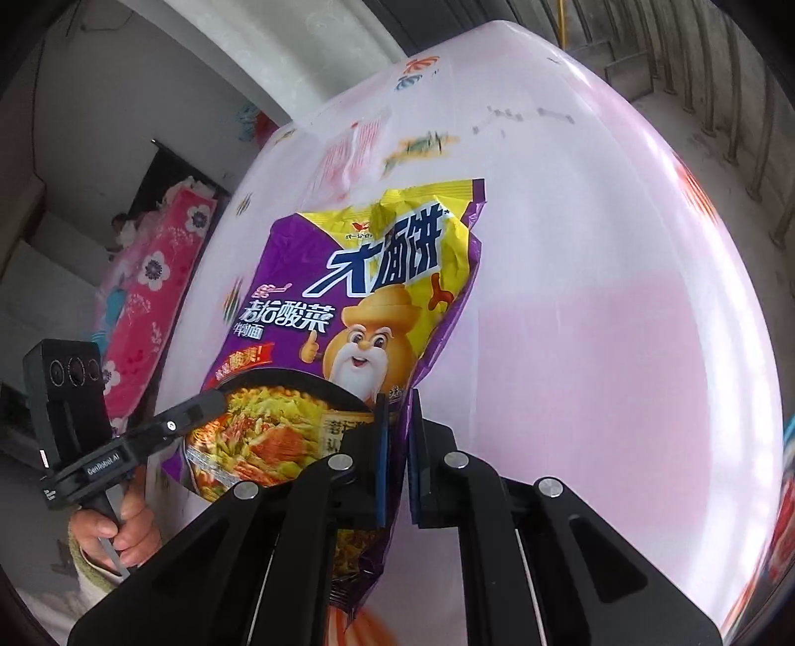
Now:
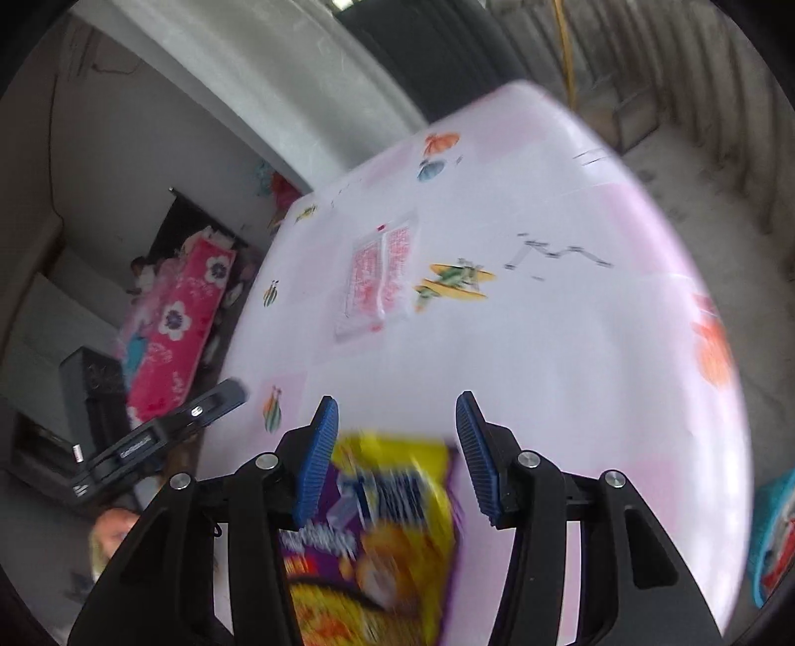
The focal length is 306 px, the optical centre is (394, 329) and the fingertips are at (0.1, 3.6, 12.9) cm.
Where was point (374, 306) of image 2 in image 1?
[340, 180]
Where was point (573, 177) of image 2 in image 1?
[544, 70]
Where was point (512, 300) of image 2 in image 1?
[475, 154]
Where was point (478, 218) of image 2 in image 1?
[448, 104]
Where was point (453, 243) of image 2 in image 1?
[422, 123]
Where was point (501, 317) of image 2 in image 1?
[466, 164]
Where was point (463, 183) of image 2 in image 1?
[437, 86]
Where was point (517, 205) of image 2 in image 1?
[487, 91]
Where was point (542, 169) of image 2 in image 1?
[514, 68]
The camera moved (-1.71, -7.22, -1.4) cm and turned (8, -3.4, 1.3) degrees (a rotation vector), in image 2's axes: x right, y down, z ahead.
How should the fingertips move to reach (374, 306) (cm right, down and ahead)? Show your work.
Match in image 1: (340, 180)
Lens distortion: too large to triangulate
Depth ≈ 28.0 cm
Right of the camera = (x - centre x) × depth / focal length = (374 - 394) × 28.0 / 306 = -1.8 cm
Down from the camera = (y - centre y) × depth / focal length = (306 - 329) × 28.0 / 306 = -2.1 cm
Offset = (right, down, depth) - fingertips = (-1.8, -2.1, 28.0) - (0.1, 3.6, 12.9) = (-1.9, -5.7, 15.1) cm
Is that point where the fingertips would close? no
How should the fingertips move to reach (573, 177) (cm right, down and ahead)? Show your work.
Match in image 1: (544, 70)
Lens distortion: too large to triangulate
Depth ≈ 20.6 cm
Right of the camera ≈ 15.3 cm
Down from the camera ≈ -13.1 cm
Offset = (right, down, depth) - fingertips = (15.3, -13.1, 20.6) - (0.1, 3.6, 12.9) = (15.2, -16.7, 7.7) cm
Is that point where the fingertips would close? no
